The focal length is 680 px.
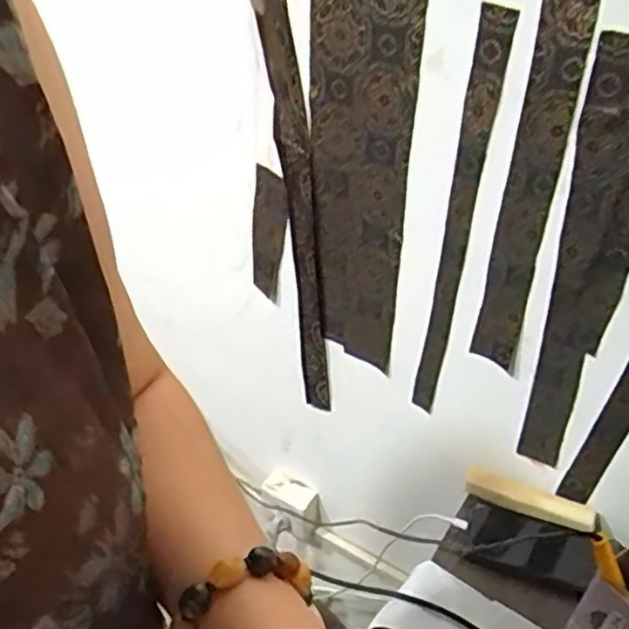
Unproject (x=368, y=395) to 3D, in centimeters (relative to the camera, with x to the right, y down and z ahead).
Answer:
(7.0, 10.8, 87.3)

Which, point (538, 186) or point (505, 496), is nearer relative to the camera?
point (538, 186)

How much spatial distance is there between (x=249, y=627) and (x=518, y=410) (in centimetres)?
53.6

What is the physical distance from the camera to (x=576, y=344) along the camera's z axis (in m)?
0.67

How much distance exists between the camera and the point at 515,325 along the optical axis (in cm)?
69.7

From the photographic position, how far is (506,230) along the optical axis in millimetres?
650

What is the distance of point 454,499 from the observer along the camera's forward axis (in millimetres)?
849

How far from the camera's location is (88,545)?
0.22 metres

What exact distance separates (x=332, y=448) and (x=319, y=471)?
6.2 cm

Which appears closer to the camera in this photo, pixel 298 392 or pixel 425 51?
pixel 425 51

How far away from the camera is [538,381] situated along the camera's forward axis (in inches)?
28.17

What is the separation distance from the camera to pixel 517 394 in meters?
0.74

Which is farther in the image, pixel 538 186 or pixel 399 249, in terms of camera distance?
pixel 399 249

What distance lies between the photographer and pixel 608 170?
1.877 ft

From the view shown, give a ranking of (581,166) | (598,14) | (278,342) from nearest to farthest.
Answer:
1. (598,14)
2. (581,166)
3. (278,342)

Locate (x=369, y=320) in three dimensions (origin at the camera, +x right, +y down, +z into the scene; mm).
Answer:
(65, 11, 809)

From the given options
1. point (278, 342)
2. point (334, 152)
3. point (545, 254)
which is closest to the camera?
point (545, 254)

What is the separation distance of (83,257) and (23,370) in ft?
0.18

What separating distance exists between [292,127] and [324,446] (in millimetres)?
458

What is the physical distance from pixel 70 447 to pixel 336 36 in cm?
52.4

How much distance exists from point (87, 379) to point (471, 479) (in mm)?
633

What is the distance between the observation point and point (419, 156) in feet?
2.19

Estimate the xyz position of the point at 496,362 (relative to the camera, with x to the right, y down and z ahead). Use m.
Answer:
(0.197, 0.054, 0.731)
